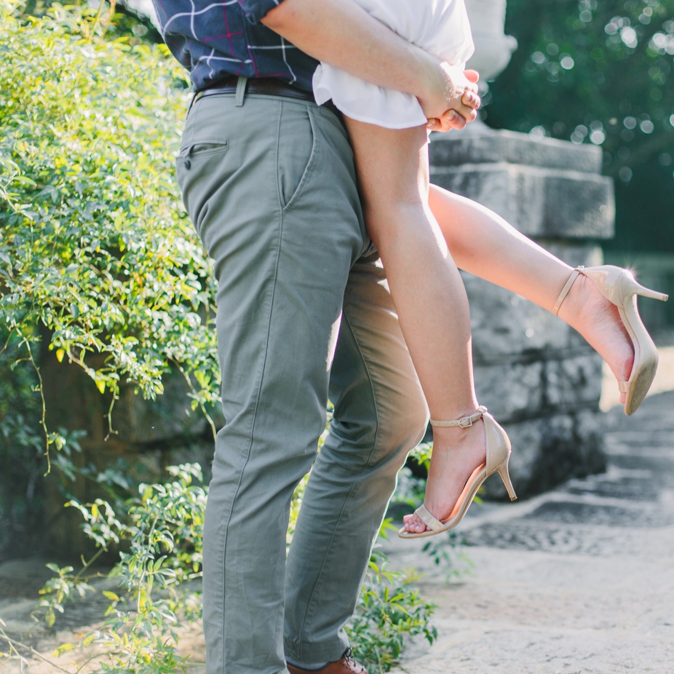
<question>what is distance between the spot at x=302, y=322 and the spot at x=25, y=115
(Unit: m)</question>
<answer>0.85 m</answer>
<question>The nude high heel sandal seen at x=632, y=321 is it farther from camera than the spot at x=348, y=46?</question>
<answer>yep</answer>
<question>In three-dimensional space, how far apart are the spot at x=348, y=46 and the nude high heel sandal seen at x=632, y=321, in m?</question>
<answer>0.67 m</answer>
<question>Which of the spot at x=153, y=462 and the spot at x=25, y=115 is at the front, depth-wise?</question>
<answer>the spot at x=25, y=115</answer>
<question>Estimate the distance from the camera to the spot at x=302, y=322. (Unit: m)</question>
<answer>1.86 m</answer>
